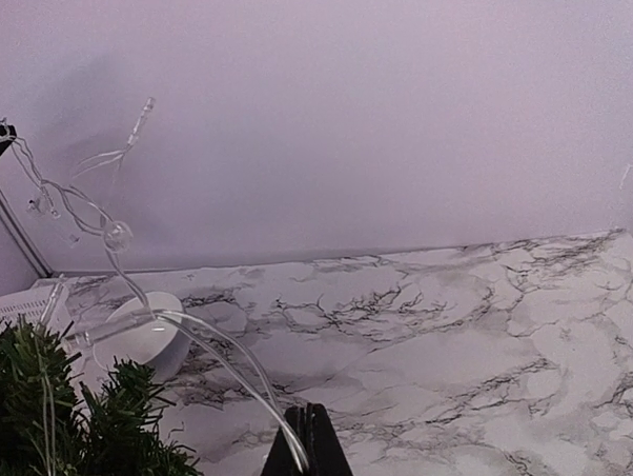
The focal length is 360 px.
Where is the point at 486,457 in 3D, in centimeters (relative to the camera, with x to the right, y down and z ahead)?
(13.3, 16.8, 22.4)

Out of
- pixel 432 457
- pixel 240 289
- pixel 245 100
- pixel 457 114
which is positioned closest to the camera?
pixel 432 457

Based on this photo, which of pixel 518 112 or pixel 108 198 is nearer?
pixel 518 112

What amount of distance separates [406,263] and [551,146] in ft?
0.72

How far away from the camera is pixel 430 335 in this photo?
1.104 ft

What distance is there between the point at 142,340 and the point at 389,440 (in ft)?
0.99

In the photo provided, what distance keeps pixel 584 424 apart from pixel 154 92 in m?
0.56

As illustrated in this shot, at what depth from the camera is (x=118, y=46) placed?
353 millimetres

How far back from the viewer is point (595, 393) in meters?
0.23

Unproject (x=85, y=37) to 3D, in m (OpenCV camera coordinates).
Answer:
(-0.292, -0.257, 0.348)

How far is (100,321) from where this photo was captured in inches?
18.95

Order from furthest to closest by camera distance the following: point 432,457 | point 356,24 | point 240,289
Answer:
1. point 240,289
2. point 356,24
3. point 432,457

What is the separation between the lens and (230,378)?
352 mm

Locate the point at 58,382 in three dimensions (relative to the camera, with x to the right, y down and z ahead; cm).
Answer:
(-10.3, 5.8, 11.1)

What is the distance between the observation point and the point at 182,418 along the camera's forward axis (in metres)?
0.32

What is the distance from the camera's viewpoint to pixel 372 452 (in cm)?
25.6

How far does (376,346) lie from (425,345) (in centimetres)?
4.8

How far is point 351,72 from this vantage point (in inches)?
13.10

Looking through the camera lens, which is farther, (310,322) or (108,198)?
(108,198)

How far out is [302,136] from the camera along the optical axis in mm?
388

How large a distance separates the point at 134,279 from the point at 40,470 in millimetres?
508

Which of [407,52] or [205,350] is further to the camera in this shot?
[205,350]

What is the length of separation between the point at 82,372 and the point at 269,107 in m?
0.42
